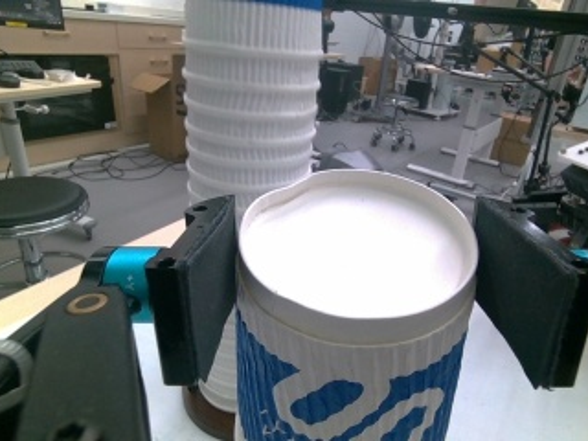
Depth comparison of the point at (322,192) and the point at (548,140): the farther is the point at (548,140).
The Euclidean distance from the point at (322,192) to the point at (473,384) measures 0.33 metres.
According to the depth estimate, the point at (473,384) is 0.36 metres from the camera.
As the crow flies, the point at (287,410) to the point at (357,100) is 4.45 metres.
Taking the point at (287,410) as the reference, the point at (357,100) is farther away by 4.19 metres.
